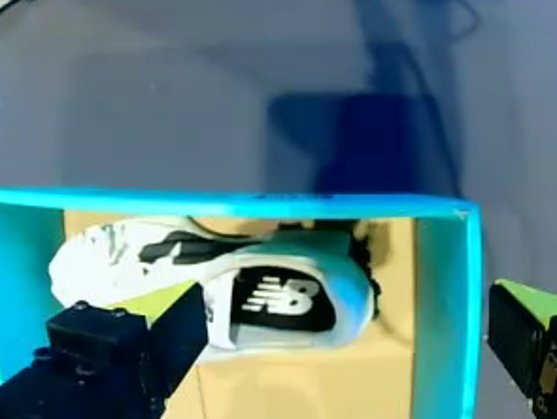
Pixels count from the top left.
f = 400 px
Given the spot at pixel (231, 210) and the spot at pixel (501, 93), return the one closer to the camera.
(A) the spot at pixel (501, 93)
(B) the spot at pixel (231, 210)
B

What's the distance between the spot at pixel (231, 210) and the spot at pixel (423, 201)?
(A) 11 cm
(B) 17 cm
A

the depth at the spot at pixel (267, 306)?
(A) 32 cm
(B) 16 cm
(C) 22 cm
(D) 45 cm
A

How far does the camera sit from the spot at pixel (418, 163)?
(A) 62 cm
(B) 35 cm
B

Is the spot at pixel (454, 136) more in the foreground than the spot at pixel (448, 365)?
(A) Yes
(B) No
B

how far away is the spot at pixel (423, 201) from the camera in this shot
(A) 23 cm
(B) 38 cm
(C) 14 cm
A

